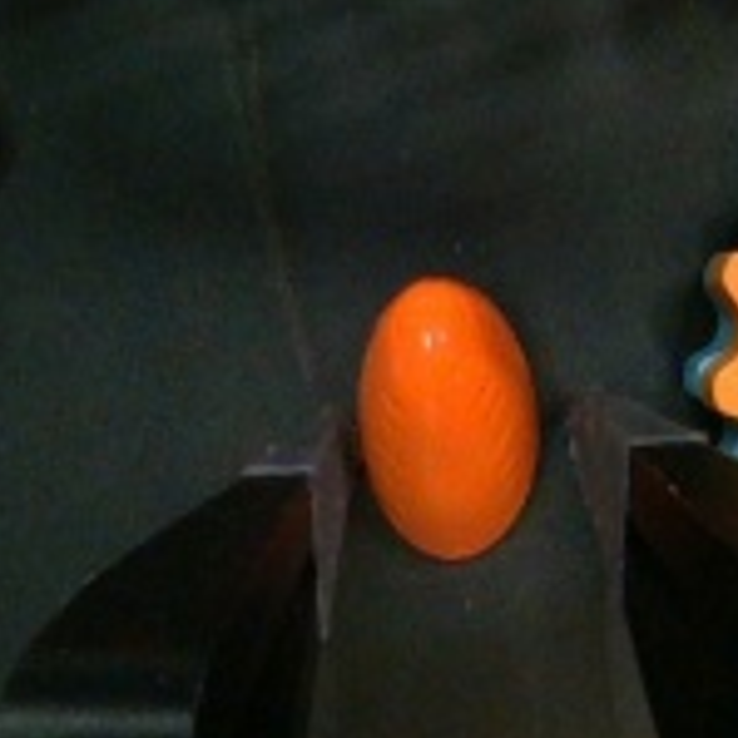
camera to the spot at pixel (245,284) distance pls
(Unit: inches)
6
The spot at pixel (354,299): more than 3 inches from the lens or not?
Yes
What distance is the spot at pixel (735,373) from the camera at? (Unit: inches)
5
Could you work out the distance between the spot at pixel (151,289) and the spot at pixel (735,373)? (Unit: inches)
4
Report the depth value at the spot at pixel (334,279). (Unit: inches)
6
